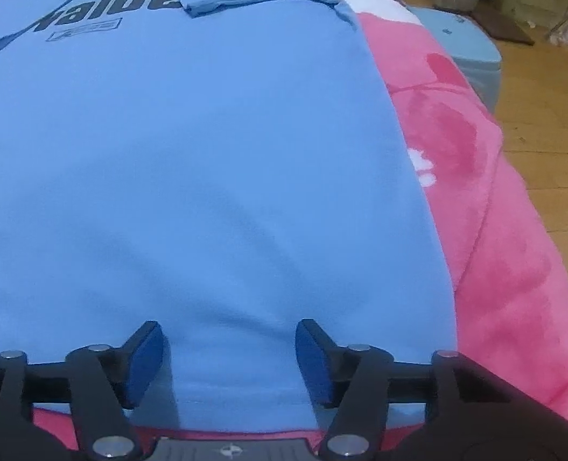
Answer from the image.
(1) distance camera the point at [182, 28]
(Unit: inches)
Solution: 11.3in.
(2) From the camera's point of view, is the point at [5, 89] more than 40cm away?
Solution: no
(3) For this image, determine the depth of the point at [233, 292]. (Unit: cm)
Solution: 16.0cm from the camera.
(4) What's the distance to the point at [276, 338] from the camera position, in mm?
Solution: I'd say 152mm.
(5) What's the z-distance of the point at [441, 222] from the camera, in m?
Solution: It's 0.183m away.
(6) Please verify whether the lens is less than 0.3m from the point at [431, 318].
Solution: yes
